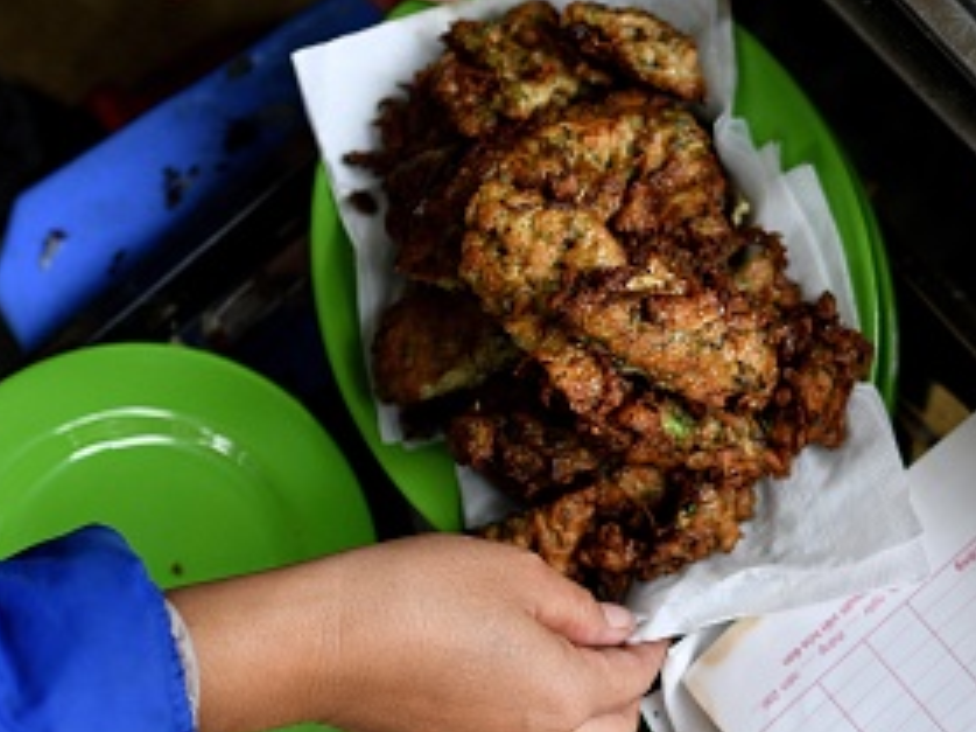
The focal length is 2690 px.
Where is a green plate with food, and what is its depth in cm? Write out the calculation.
Position in the image: (767, 127)
Edge pixels: (327, 351), (837, 141)
Apparent size = √((837 − 327)² + (351 − 141)²) = 552 px
Real size ≈ 21.2 cm
Depth = focal length × real size / apparent size = 2690 × 21.2 / 552 = 103.3 cm
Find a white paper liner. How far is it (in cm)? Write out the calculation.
Position in the image: (827, 485)
Edge pixels: (456, 8), (869, 583)
Apparent size = √((869 − 456)² + (583 − 8)²) = 708 px
Real size ≈ 26.4 cm
Depth = focal length × real size / apparent size = 2690 × 26.4 / 708 = 100.3 cm
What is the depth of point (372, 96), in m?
1.04
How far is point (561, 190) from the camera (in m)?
0.98
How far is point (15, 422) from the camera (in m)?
1.04
